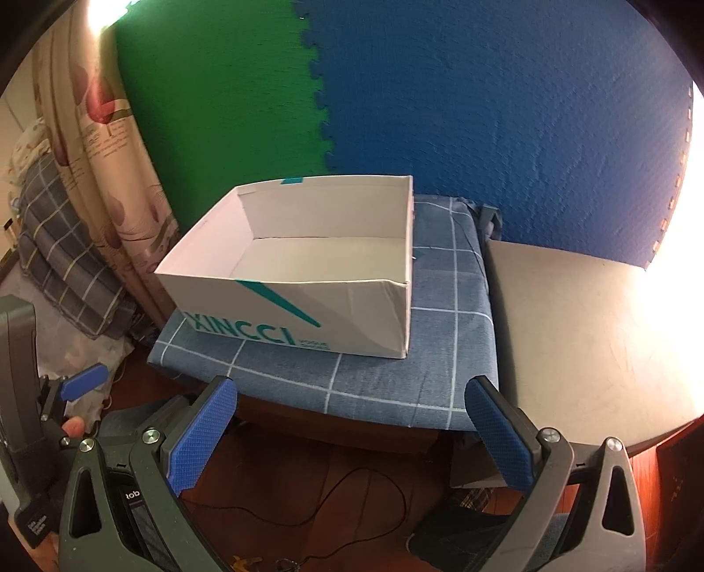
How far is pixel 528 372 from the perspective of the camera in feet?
0.912

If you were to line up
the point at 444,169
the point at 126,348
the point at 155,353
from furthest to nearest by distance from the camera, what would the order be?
the point at 126,348 → the point at 444,169 → the point at 155,353

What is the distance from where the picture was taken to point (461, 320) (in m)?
0.308

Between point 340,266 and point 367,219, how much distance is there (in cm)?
8.7

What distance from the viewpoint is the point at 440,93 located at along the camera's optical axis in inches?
15.31

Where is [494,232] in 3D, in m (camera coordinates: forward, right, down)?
(0.515, 0.312, -0.142)

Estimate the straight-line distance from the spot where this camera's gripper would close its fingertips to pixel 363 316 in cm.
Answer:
11.1

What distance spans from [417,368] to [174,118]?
80.2cm

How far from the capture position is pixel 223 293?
0.829 ft

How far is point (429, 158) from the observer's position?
50.1 centimetres

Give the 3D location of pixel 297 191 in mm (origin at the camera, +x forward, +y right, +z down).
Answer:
(396, -82, -168)

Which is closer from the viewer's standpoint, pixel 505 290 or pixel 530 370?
pixel 530 370

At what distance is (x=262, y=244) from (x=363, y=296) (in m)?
0.309

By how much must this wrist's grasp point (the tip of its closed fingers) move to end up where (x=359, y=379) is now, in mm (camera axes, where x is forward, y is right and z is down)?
(144, 9, 48)

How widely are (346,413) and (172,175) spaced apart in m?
0.809

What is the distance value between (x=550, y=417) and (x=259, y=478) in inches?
27.76

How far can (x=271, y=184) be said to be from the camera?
15.50 inches

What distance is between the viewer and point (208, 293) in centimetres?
26.2

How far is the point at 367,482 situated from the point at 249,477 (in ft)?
1.078

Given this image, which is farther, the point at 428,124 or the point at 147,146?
the point at 147,146

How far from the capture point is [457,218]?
45.2cm

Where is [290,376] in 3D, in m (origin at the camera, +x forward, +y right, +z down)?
(0.284, -0.065, 0.085)

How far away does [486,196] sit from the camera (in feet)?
1.718

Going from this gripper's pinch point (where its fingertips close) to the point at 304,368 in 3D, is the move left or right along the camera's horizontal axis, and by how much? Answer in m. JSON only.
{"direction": "left", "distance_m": 0.052}

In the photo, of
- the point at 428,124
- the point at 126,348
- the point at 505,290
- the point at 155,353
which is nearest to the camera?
the point at 155,353

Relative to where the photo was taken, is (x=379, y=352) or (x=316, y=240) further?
(x=316, y=240)

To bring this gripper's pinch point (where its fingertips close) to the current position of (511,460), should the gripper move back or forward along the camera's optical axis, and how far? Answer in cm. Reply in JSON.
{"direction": "back", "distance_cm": 6.7}
